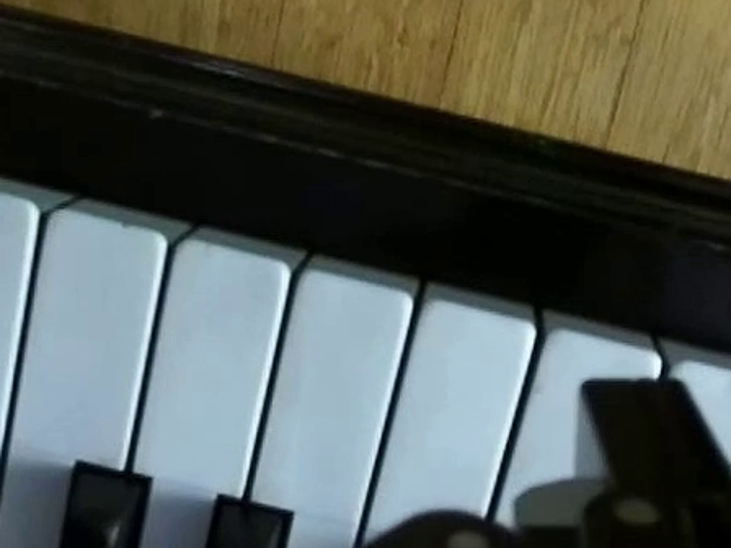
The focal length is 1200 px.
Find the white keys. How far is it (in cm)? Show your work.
Location: (328, 375)
Edge pixels: (268, 417), (380, 443)
Size in pixels = √((380 - 268)² + (443 - 417)²) = 115 px
Real size ≈ 2.2 cm
Depth = focal length × real size / size in pixels = 1200 × 2.2 / 115 = 23.0 cm
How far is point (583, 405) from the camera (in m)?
0.16
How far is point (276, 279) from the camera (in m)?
0.22
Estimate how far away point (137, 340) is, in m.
0.23
